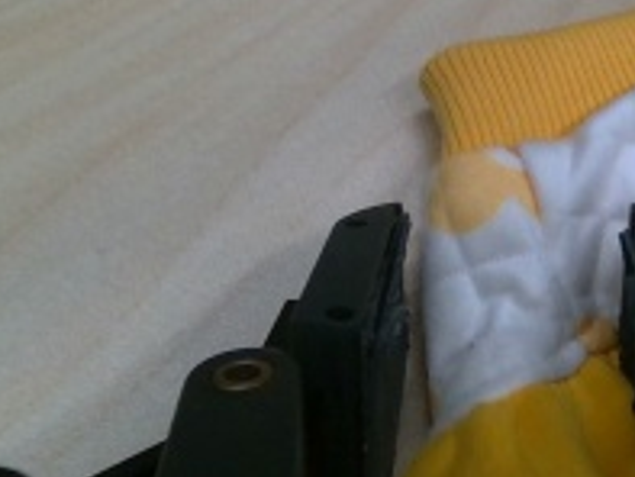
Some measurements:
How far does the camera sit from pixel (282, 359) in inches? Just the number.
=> 2.8
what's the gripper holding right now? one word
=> nothing
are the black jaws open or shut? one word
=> open
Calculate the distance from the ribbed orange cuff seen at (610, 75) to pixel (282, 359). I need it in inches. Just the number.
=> 2.4
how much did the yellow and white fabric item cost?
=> can't tell from the photo
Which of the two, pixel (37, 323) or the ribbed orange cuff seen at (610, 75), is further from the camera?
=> pixel (37, 323)
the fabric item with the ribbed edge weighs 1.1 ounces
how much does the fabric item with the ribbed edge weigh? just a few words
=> 1.1 ounces
